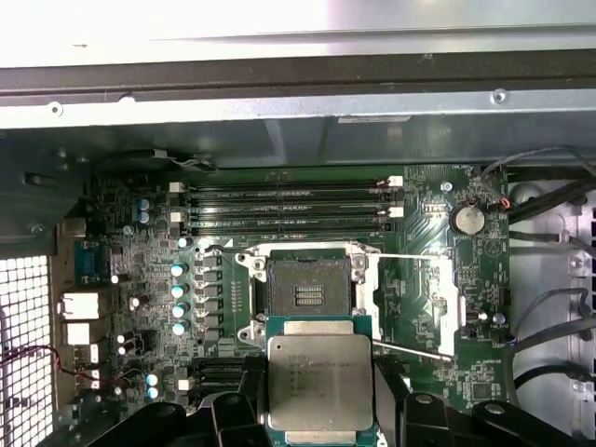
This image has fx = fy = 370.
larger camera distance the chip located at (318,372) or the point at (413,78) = The chip located at (318,372)
